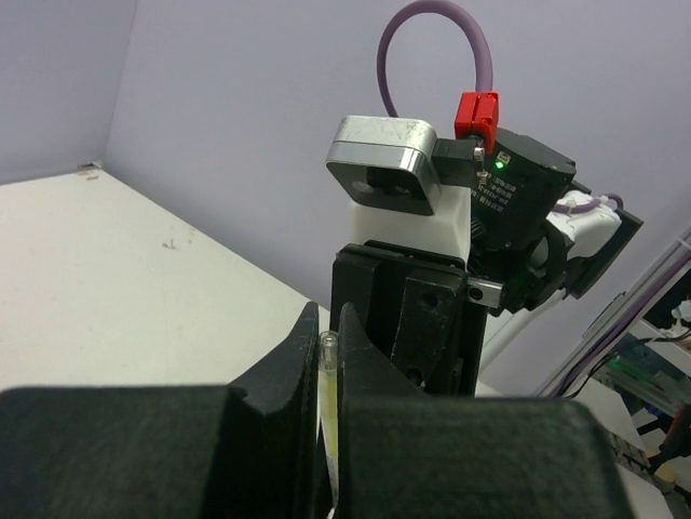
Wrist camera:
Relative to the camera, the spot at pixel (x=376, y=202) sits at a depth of 19 cm.
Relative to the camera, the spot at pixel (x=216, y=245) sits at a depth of 84 cm.
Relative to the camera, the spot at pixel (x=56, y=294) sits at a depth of 56 cm.
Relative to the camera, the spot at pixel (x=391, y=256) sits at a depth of 19 cm.
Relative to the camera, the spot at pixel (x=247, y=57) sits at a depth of 76 cm.
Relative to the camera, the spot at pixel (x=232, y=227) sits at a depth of 88 cm.
